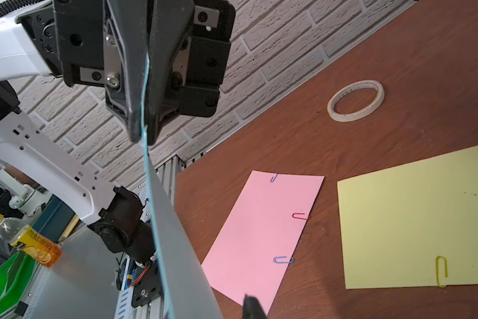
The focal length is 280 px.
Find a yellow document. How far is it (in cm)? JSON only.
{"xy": [463, 205], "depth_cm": 28.5}
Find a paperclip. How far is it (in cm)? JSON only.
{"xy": [438, 258], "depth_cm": 26.8}
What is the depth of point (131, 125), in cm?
12.5
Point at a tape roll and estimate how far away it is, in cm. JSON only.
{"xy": [343, 117], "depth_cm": 47.4}
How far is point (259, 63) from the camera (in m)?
0.703
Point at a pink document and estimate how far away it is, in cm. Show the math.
Position in the image: (261, 230)
Opposite edges: (230, 298), (283, 174)
Size in pixels = sqrt((283 - 230)^2 + (298 - 174)^2) = 135 px
True size: about 20.4 cm
Depth = focal length * true size / size in pixels = 280 * 20.4 / 135 = 42.3 cm
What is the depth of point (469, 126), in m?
0.335
